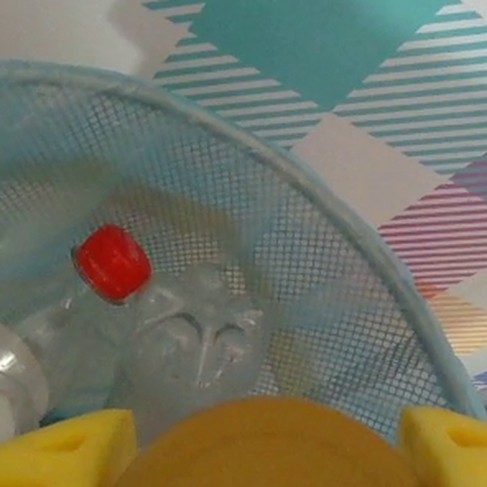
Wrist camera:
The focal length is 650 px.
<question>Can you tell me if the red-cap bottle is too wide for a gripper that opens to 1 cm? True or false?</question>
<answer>True</answer>
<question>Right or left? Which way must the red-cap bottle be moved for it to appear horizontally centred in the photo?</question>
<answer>Right</answer>
